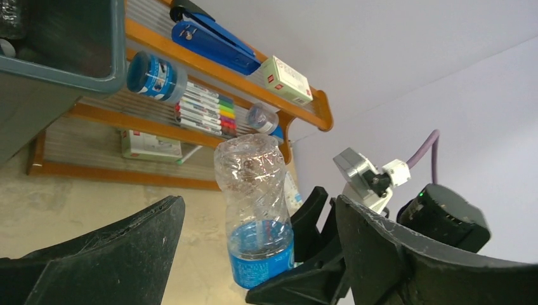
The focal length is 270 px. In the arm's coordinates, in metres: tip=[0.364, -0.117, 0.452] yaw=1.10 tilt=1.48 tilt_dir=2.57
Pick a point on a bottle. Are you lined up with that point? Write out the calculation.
Bottle: at (249, 159)
Going straight down, the gripper lands at: (30, 285)
Error right in the image ≈ 0.028 m
Error up in the image ≈ 0.056 m
Image right, in the arm's axes = (cos(yaw), sin(yaw)) = (cos(1.10), sin(1.10)) = (0.454, 0.891)
Image up, in the arm's axes = (-sin(yaw), cos(yaw)) = (-0.891, 0.454)
Move = error right * image right + error up * image up = 0.028 * (0.454, 0.891) + 0.056 * (-0.891, 0.454) = (-0.037, 0.050) m
Target = tip + move = (0.364, -0.117) + (-0.037, 0.050) = (0.327, -0.067) m
Length of the move = sqrt((-0.037)^2 + 0.050^2) = 0.062 m
Lined up (within 0.02 m)? 0.062 >= 0.02, so no
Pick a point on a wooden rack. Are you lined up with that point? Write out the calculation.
Wooden rack: at (125, 111)
Going straight down, the gripper lands at: (30, 285)
Error right in the image ≈ -0.009 m, after correcting for the viewing angle (in raw pixels, the point is right of the landing spot)
Error up in the image ≈ 0.232 m
Image right, in the arm's axes = (cos(yaw), sin(yaw)) = (cos(1.10), sin(1.10)) = (0.454, 0.891)
Image up, in the arm's axes = (-sin(yaw), cos(yaw)) = (-0.891, 0.454)
Move = error right * image right + error up * image up = -0.009 * (0.454, 0.891) + 0.232 * (-0.891, 0.454) = (-0.211, 0.097) m
Target = tip + move = (0.364, -0.117) + (-0.211, 0.097) = (0.153, -0.020) m
Length of the move = sqrt((-0.211)^2 + 0.097^2) = 0.232 m
Lined up (within 0.02 m)? 0.232 >= 0.02, so no
